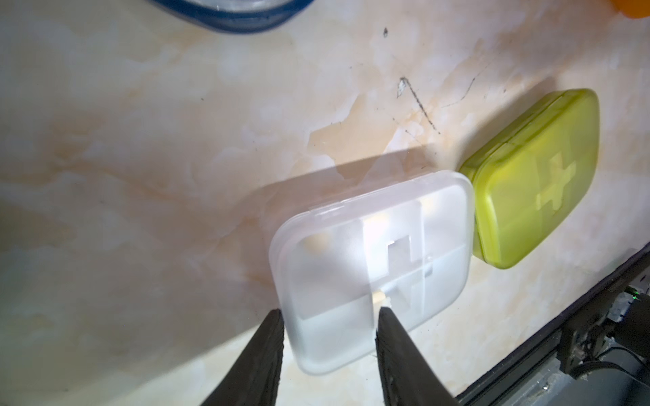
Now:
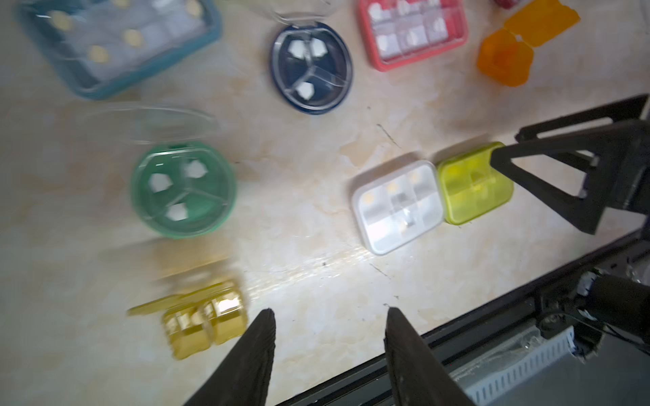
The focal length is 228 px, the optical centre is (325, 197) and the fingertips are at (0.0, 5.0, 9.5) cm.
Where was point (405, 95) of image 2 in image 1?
[463, 11]
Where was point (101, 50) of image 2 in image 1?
out of view
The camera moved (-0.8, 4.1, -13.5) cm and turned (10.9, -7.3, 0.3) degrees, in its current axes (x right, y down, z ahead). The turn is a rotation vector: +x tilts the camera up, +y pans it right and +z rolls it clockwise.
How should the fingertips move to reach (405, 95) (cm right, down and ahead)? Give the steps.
Match in image 1: (463, 11)
Lens distortion: small
Corrected for the turn = (463, 11) rotated by (-10.9, 7.3, -0.3) degrees = (484, 62)
Disparity in x = 484 − 405 = 79 px
Pixels from centre = 484 − 325 = 159 px
Depth = (focal length × move right − pixels from centre × move ahead) / disparity = (228 × (-0.8) − 159 × (-13.5)) / 79 = (-182.4 − (-2146.5)) / 79 = 1964.1 / 79 = 24.9 cm
Right of the camera ≈ 8.7 cm
Down from the camera ≈ -10.4 cm
From the fingertips = (right, down, depth) − fingertips = (8.7, -10.4, 24.9) − (0.0, 5.0, 9.5) = (8.7, -15.4, 15.4) cm
Is that point where the fingertips would close? no
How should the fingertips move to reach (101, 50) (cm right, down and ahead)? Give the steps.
Match in image 1: out of view, so can't triangulate
Estimated depth ≈ 16.2 cm
Right of the camera ≈ -16.1 cm
Down from the camera ≈ -9.9 cm
From the fingertips = (right, down, depth) − fingertips = (-16.1, -9.9, 16.2) − (0.0, 5.0, 9.5) = (-16.1, -14.9, 6.7) cm
Is that point where the fingertips would close? no
